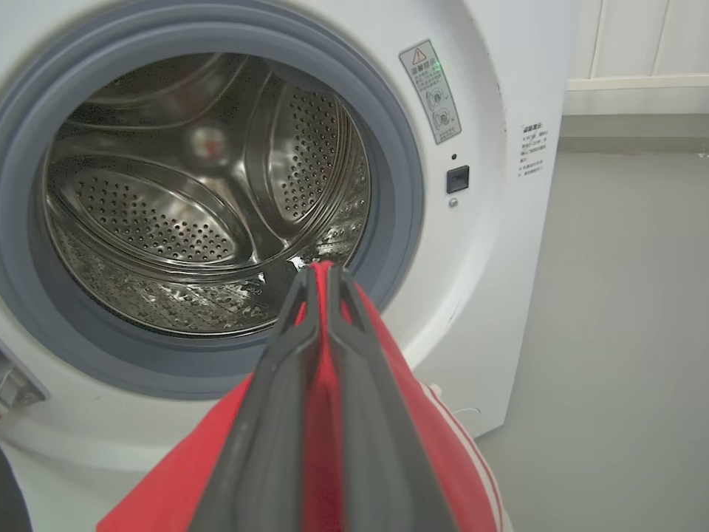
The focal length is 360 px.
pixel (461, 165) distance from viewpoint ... 32.9 centimeters
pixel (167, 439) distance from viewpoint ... 36.5 centimeters
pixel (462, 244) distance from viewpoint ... 38.1 centimeters
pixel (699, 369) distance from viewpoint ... 65.2 centimeters
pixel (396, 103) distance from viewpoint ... 27.7 centimeters
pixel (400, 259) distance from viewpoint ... 35.7 centimeters
